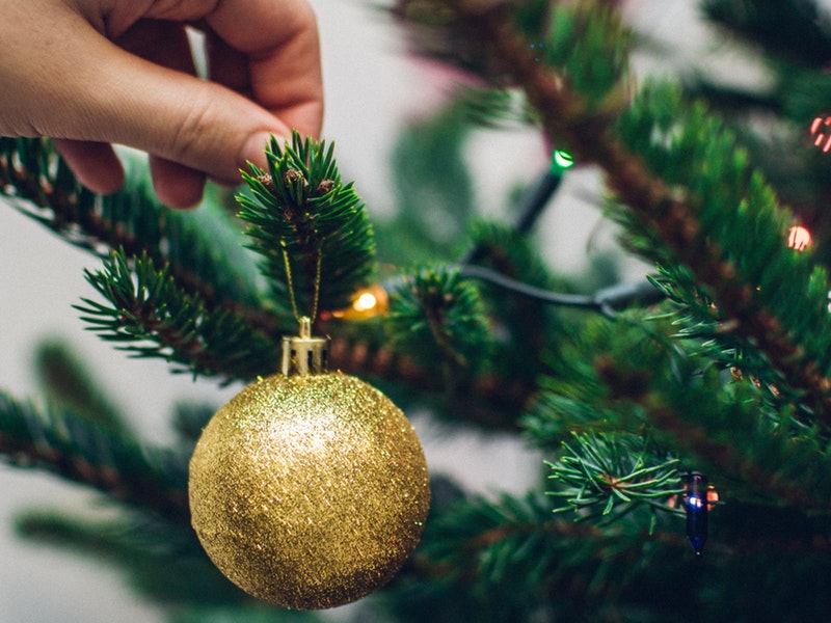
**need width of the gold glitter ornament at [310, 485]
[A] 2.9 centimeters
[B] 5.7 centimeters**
[B]

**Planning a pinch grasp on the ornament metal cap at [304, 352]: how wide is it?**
1.2 centimeters

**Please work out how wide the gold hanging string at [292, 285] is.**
0.8 centimeters

